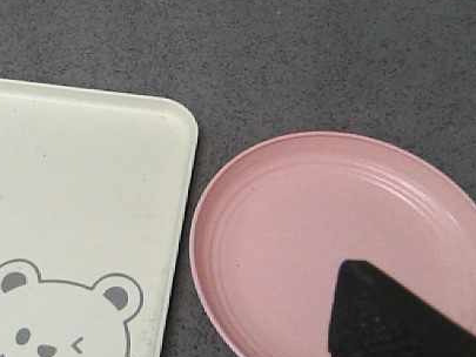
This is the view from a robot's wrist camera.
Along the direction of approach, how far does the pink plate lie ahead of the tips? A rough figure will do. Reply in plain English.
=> About 28 centimeters.
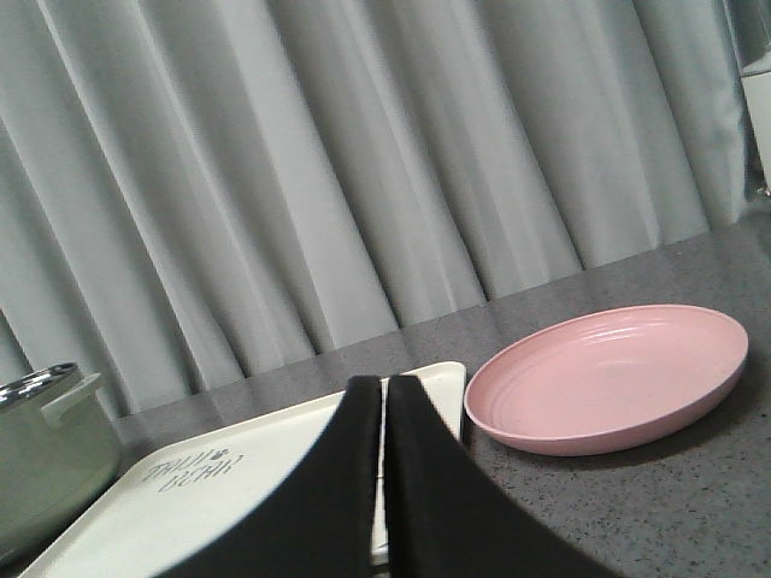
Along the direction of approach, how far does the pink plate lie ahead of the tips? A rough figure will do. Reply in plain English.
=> About 29 centimeters.
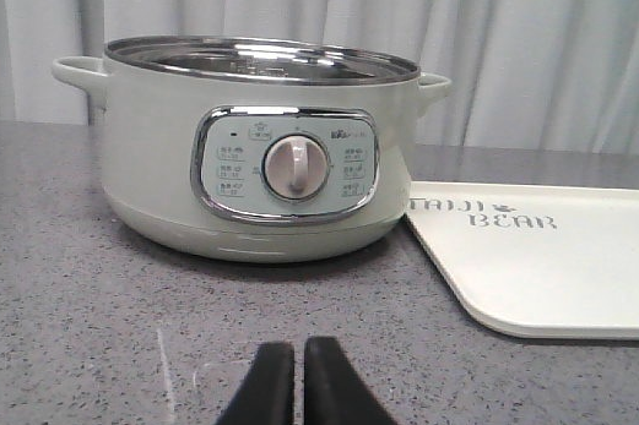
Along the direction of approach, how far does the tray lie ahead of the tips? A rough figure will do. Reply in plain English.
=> About 32 centimeters.
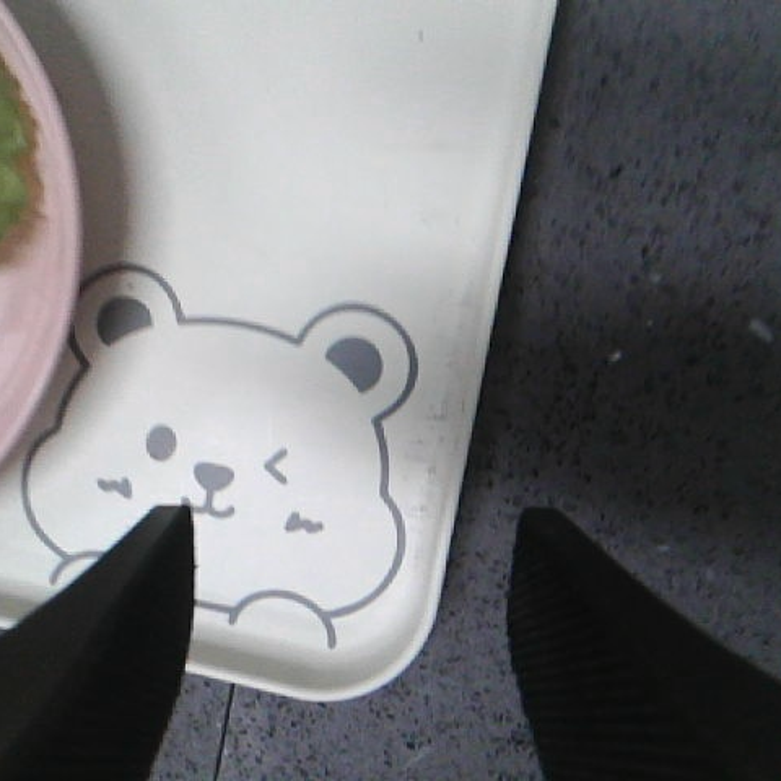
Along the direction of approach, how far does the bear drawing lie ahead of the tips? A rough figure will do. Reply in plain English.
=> About 11 centimeters.
